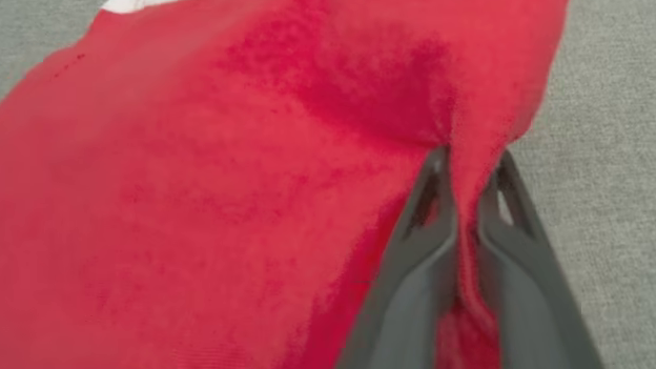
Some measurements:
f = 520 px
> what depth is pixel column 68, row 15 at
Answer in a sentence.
The distance from the camera to pixel column 68, row 15 is 23.5 centimetres.
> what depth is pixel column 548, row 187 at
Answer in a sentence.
The distance from the camera to pixel column 548, row 187 is 16.2 centimetres.
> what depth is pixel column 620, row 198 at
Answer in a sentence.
The distance from the camera to pixel column 620, row 198 is 15.7 centimetres.
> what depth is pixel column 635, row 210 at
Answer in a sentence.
The distance from the camera to pixel column 635, row 210 is 15.4 centimetres.
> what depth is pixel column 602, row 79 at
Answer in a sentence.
The distance from the camera to pixel column 602, row 79 is 18.3 centimetres.
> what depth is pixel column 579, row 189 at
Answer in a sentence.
The distance from the camera to pixel column 579, row 189 is 16.1 centimetres.
